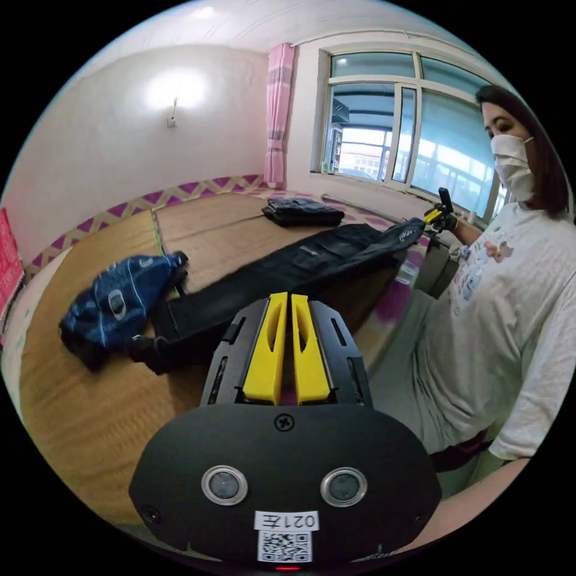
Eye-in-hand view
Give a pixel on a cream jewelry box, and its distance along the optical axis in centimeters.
not in frame
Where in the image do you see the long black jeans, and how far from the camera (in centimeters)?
column 288, row 270, 56 centimetres
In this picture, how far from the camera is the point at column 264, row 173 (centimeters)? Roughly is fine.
207
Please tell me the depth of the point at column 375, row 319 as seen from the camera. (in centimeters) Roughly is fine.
44
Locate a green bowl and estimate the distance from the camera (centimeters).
green bowl not found
